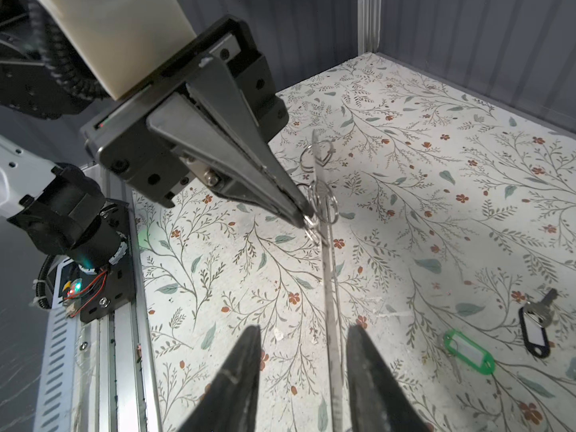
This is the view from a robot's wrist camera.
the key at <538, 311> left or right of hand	right
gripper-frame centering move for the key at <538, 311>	25.8 centimetres right, then 16.0 centimetres down
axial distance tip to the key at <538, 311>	14.0 centimetres
